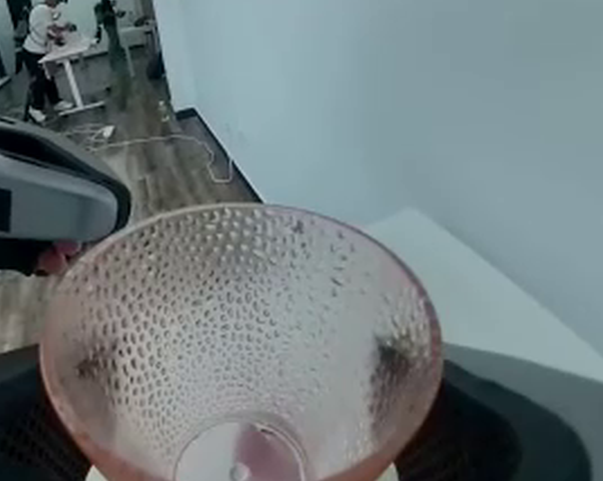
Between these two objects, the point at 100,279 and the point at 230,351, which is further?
the point at 230,351

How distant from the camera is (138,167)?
242.3 cm

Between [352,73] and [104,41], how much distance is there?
4914 millimetres

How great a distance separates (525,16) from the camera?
365 mm

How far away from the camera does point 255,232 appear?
97 mm

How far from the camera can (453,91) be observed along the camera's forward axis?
20.85 inches

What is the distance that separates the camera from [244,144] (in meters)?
1.888

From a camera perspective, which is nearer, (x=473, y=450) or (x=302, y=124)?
(x=473, y=450)

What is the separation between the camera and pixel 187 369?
4.04 inches

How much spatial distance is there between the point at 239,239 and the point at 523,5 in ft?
1.676

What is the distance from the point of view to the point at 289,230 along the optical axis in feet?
0.317

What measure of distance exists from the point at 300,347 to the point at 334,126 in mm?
896

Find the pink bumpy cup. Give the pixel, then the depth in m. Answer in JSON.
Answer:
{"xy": [239, 345], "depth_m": 0.107}

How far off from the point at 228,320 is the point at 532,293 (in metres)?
0.581

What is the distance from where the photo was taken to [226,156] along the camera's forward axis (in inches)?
98.61

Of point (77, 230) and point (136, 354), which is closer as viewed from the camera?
point (136, 354)

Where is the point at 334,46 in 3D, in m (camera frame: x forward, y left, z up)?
(0.777, -0.096, 0.483)

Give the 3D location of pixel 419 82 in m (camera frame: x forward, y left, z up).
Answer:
(0.587, -0.229, 0.285)
